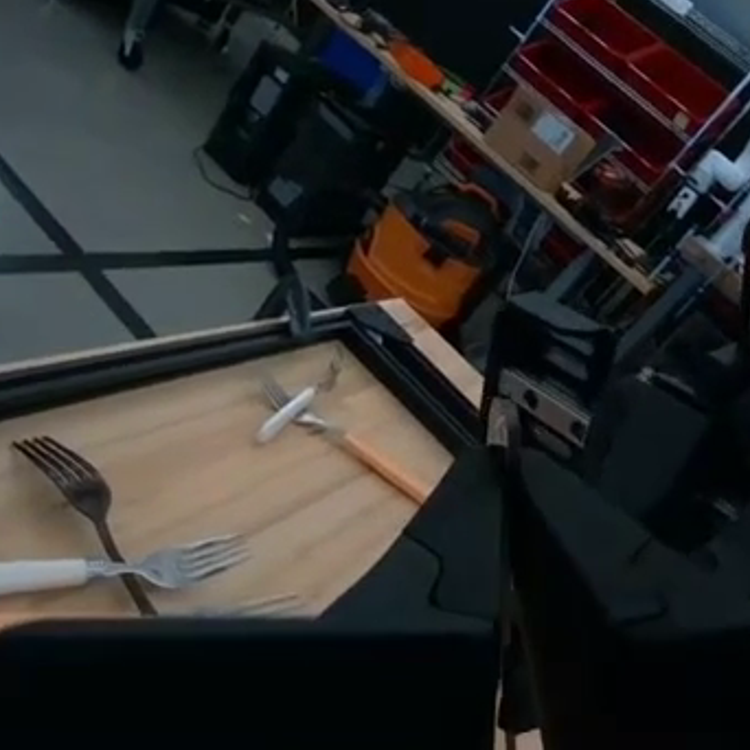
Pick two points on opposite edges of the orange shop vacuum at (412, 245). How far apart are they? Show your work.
Actual size ≈ 51.6 cm
Endpoints: (365, 233), (493, 266)
Size in pixels = √((493 − 365)² + (266 − 233)²) = 132 px
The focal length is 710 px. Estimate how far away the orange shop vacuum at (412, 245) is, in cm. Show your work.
Depth = focal length × actual size ÷ size in pixels = 710 × 51.6 ÷ 132 = 277.5 cm
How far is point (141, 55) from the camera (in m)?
3.37
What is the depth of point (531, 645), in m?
0.09
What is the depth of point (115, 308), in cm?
193.5
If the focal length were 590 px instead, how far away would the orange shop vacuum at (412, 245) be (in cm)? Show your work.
Depth = focal length × actual size ÷ size in pixels = 590 × 51.6 ÷ 132 = 230.6 cm
